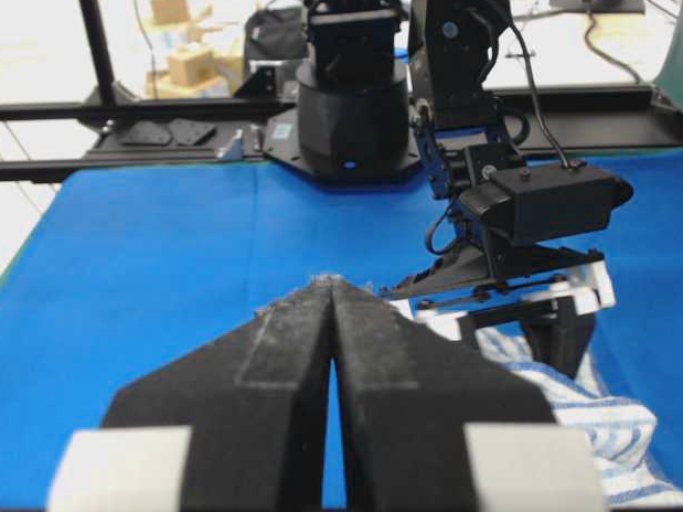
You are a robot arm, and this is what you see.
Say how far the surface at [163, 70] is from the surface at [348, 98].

2326 mm

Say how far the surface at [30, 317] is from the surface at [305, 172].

295 mm

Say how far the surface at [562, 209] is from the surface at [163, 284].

367 mm

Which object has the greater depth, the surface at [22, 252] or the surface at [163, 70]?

The surface at [163, 70]

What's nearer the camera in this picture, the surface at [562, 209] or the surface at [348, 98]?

The surface at [562, 209]

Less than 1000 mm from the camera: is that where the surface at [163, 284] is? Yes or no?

Yes

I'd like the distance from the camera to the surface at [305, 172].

726 mm

